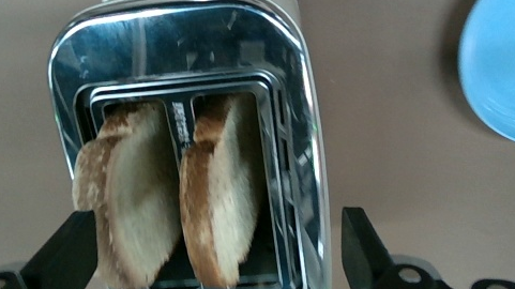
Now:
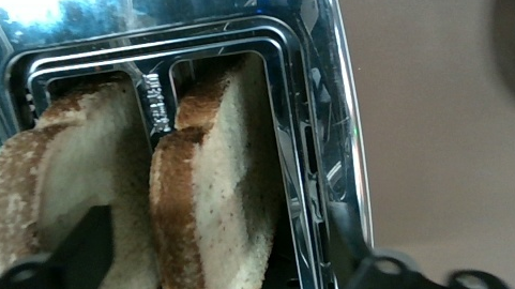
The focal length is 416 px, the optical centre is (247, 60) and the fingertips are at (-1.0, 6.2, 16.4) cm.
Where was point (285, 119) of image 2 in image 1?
[269, 135]
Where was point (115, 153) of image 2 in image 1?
[148, 154]
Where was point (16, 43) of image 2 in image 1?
[83, 78]
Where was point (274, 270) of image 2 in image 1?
[257, 241]
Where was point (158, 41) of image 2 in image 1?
[184, 81]
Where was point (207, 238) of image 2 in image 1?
[215, 215]
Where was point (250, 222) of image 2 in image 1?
[241, 204]
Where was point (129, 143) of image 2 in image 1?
[156, 146]
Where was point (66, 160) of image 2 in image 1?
[122, 161]
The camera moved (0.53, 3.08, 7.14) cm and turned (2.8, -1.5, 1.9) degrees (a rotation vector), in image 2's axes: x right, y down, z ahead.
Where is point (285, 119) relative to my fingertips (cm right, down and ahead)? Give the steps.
Match in image 1: (269, 135)
Lens distortion: small
With the camera's turn undone = (269, 135) rotated by (-2.8, 1.5, -1.9) degrees = (283, 155)
Disparity in y = 155 - 119 = 36 px
Pixels from centre = 155 - 60 = 95 px
Depth = (focal length * move down - pixels from centre * move ahead) / disparity = (416 * 3.08 - 95 * 7.14) / 36 = (1281.28 - 678.3) / 36 = 602.98 / 36 = 16.7 cm
Right of the camera = (x - centre x) * depth / focal length = (285 - 247) * 16.7 / 416 = 1.5 cm
Down from the camera = (y - centre y) * depth / focal length = (119 - 60) * 16.7 / 416 = 2.4 cm
From the fingertips = (right, down, depth) - fingertips = (1.5, 2.4, 16.7) - (-1.0, 6.2, 16.4) = (2.5, -3.8, 0.3) cm
Would closing now pinch that exact spot? no
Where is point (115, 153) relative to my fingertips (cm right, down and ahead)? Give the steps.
Match in image 1: (148, 154)
Lens distortion: small
With the camera's turn undone = (148, 154) rotated by (-2.8, 1.5, -1.9) degrees = (162, 178)
Disparity in x = 162 - 115 = 47 px
Pixels from centre = 162 - 247 = -85 px
Depth = (focal length * move right - pixels from centre * move ahead) / disparity = (416 * 0.53 - (-85) * 7.14) / 47 = (220.48 - (-606.9)) / 47 = 827.38 / 47 = 17.6 cm
Right of the camera = (x - centre x) * depth / focal length = (115 - 247) * 17.6 / 416 = -5.6 cm
Down from the camera = (y - centre y) * depth / focal length = (153 - 60) * 17.6 / 416 = 3.9 cm
From the fingertips = (right, down, depth) - fingertips = (-5.6, 3.9, 17.6) - (-1.0, 6.2, 16.4) = (-4.6, -2.3, 1.2) cm
Would closing now pinch that exact spot? no
